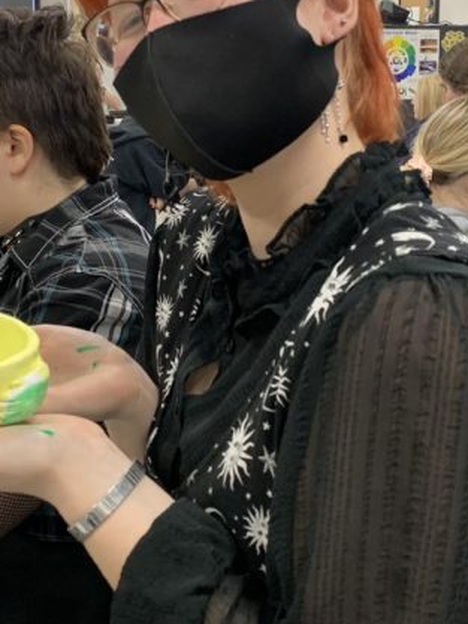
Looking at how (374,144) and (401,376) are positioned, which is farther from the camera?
(374,144)

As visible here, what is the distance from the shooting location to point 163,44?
2.68 feet

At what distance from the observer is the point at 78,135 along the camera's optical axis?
1503mm

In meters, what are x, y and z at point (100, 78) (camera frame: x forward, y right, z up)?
(1.46, -0.21, 0.36)

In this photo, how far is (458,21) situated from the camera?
278 inches

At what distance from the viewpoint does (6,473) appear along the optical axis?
675mm

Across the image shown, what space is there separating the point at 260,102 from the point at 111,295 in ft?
1.98

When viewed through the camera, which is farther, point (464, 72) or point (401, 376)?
point (464, 72)

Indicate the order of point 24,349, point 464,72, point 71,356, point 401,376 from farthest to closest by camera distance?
point 464,72 → point 71,356 → point 24,349 → point 401,376

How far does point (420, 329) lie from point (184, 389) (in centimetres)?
35

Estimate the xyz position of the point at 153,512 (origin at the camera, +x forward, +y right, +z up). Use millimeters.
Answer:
(689, -57, -139)

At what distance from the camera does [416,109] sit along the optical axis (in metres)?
4.02

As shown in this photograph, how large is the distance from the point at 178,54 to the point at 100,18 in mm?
116

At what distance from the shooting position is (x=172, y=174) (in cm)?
306

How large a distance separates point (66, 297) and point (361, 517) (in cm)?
80

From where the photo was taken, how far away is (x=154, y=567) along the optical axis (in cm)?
67

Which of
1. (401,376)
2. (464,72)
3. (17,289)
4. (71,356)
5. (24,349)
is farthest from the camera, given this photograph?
(464,72)

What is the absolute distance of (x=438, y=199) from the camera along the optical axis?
220cm

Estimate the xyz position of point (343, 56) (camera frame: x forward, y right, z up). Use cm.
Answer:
(87, 10, 24)

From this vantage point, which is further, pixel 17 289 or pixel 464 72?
pixel 464 72

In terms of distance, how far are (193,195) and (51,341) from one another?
0.28 metres

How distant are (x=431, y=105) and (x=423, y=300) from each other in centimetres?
335

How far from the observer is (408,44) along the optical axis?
19.3ft
